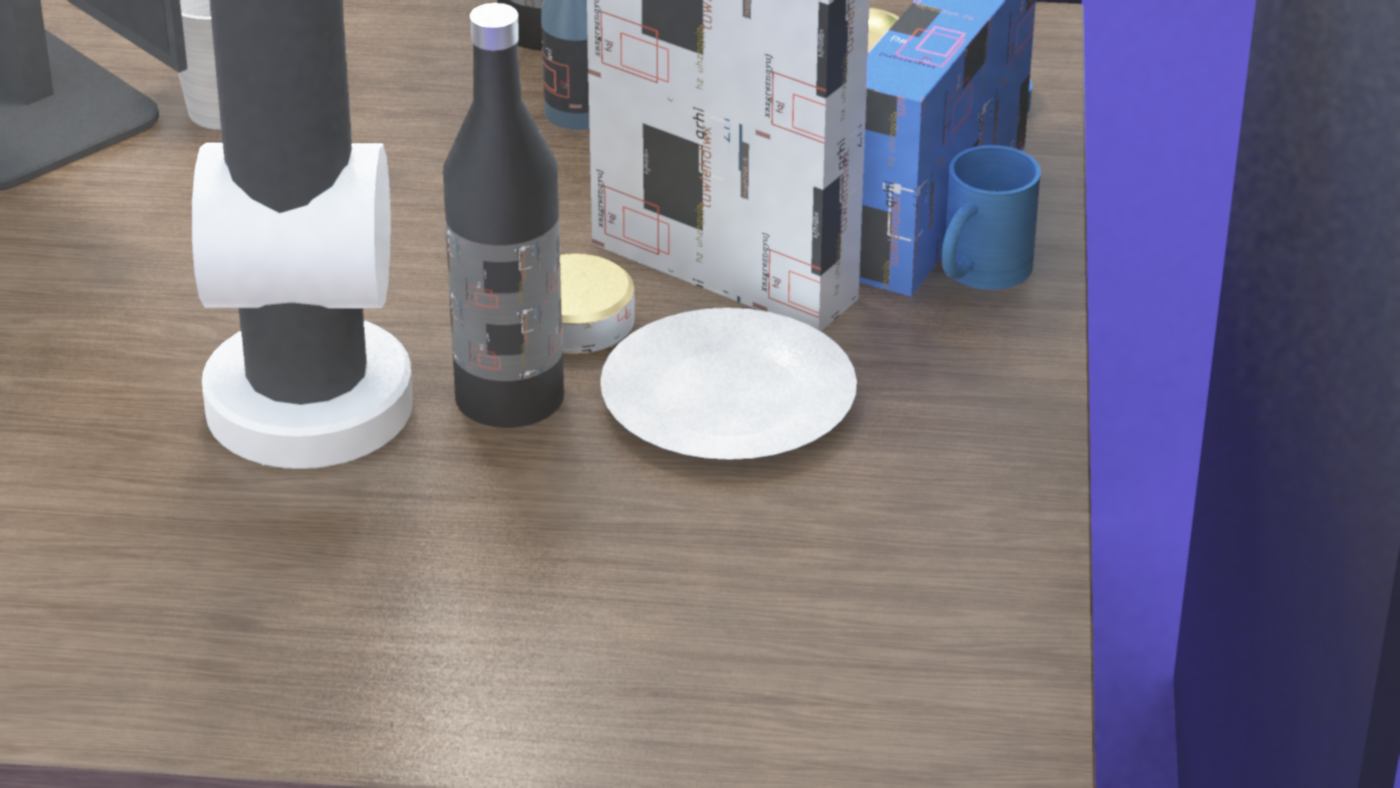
Q1. Judging by depth only, is pixel (1132,582) nearer to the viewer than the bottle at (503,243)? Return a boolean.
A1. false

Q2. What distance separates the mug at (991,217) from the camera?
A2. 2.25 meters

Q3. camera to the box at (933,116) distance pls
A3. 2.22 meters

